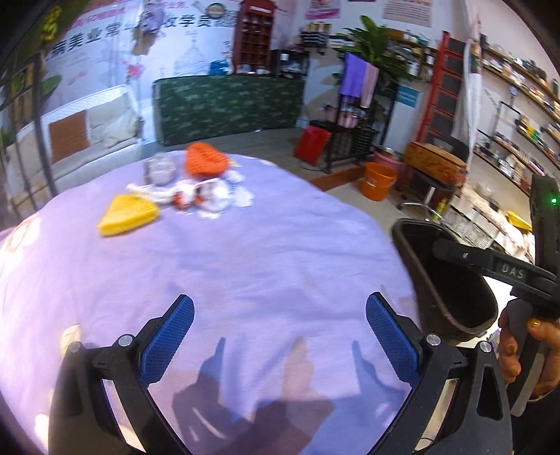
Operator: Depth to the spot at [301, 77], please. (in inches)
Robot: 93.2 inches
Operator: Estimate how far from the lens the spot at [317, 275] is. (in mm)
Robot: 226 millimeters
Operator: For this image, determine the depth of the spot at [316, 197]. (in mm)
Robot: 350 millimeters
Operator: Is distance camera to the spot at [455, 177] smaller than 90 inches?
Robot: Yes
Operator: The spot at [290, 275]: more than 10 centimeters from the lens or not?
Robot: Yes
